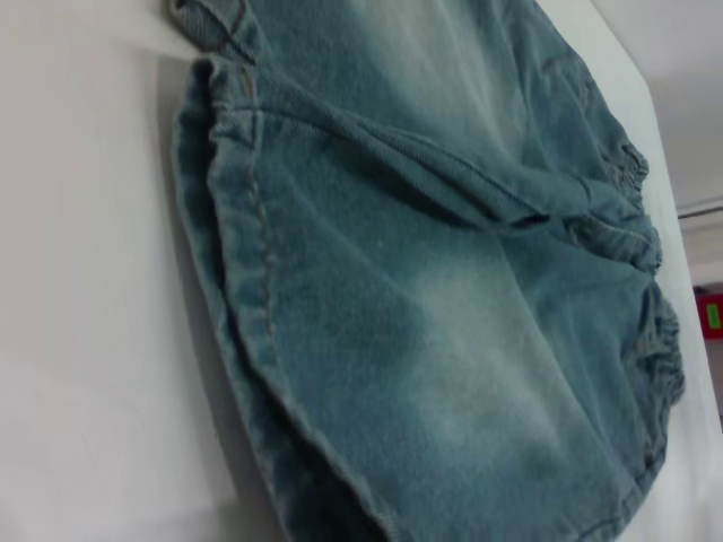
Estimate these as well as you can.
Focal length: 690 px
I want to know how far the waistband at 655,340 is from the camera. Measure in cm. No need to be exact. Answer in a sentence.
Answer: In this image, the depth of the waistband at 655,340 is roughly 52 centimetres.
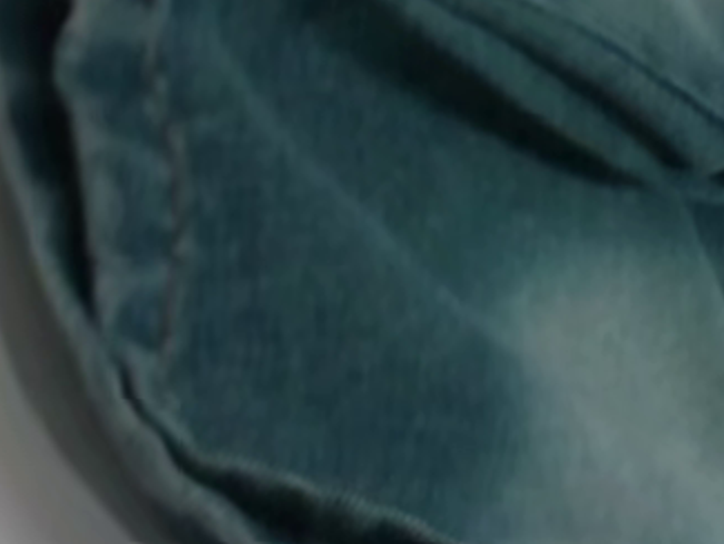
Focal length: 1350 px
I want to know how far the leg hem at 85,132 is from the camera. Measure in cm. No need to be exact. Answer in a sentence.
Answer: In this image, the depth of the leg hem at 85,132 is roughly 16 centimetres.
